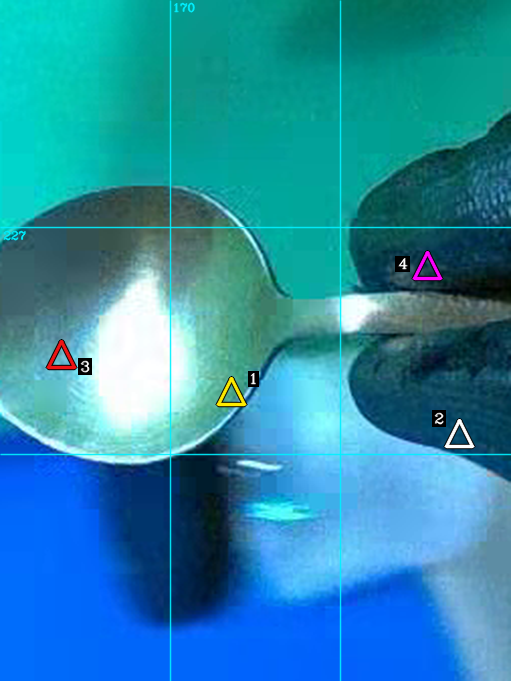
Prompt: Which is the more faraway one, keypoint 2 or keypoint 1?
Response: keypoint 1

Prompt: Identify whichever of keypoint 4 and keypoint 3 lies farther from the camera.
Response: keypoint 3

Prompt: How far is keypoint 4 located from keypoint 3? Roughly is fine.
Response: 7 cm

